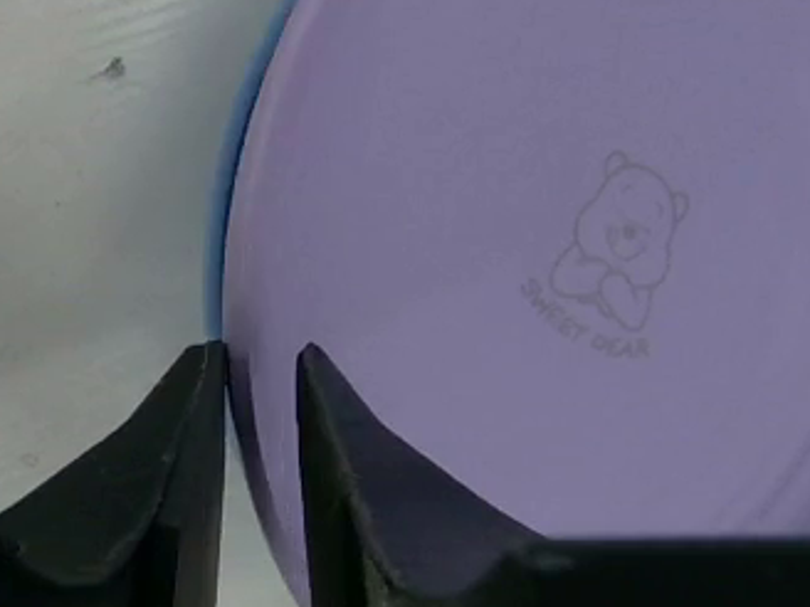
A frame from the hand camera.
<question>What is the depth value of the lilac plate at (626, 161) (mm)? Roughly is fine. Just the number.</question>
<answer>210</answer>
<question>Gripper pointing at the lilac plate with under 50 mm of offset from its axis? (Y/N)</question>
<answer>N.</answer>
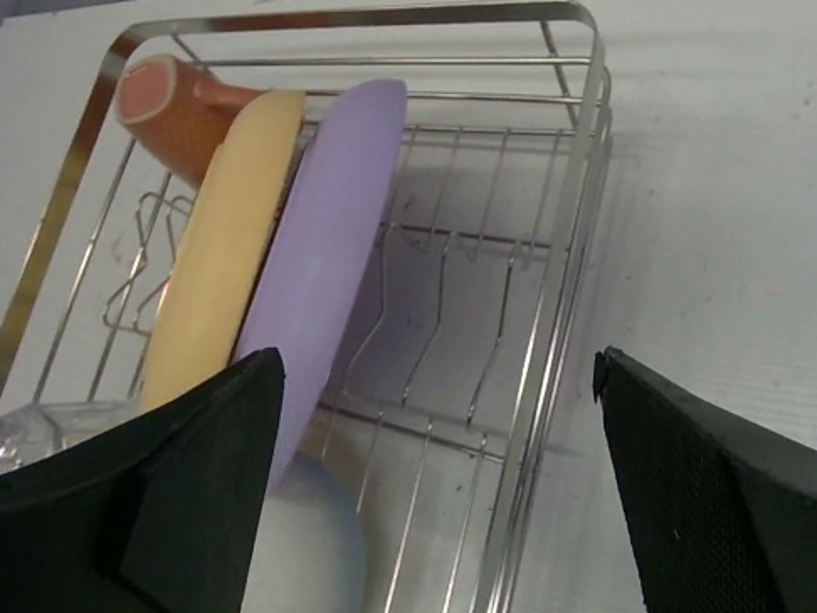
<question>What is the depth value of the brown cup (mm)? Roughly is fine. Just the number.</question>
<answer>359</answer>
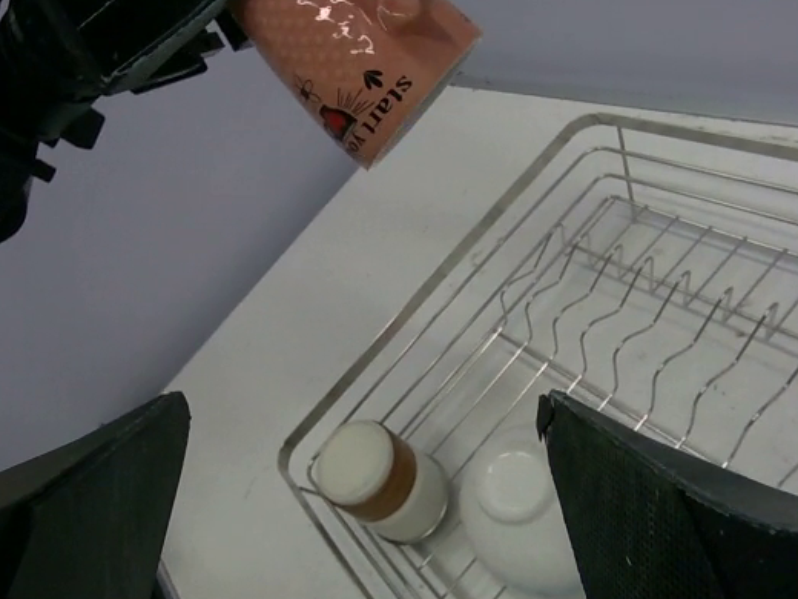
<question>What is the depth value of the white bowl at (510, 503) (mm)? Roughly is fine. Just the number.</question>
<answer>379</answer>
